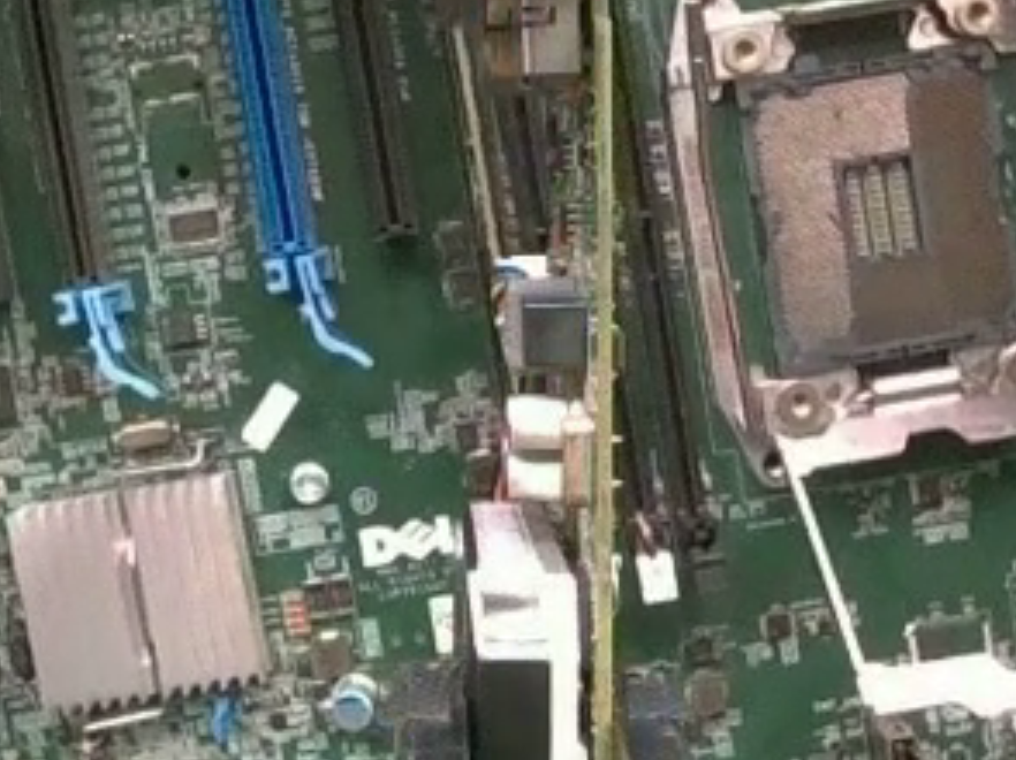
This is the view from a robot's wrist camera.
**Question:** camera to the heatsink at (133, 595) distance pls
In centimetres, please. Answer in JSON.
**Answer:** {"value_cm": 26.6}

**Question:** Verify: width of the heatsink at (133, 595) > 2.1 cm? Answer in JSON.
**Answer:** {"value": true}

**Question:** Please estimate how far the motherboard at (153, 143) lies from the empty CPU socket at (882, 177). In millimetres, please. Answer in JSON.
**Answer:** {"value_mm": 145}

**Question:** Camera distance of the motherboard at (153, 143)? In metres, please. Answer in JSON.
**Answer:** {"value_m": 0.271}

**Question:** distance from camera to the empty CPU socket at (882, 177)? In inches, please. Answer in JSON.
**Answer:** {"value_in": 10.6}

